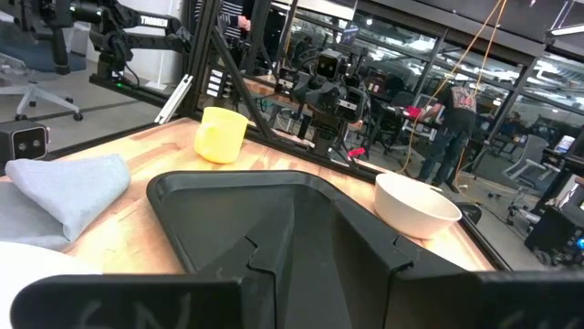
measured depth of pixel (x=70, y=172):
338 mm
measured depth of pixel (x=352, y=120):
570 mm
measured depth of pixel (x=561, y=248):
2555 mm
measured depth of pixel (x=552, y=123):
3739 mm
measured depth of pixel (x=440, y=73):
3939 mm
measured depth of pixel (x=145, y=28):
801 mm
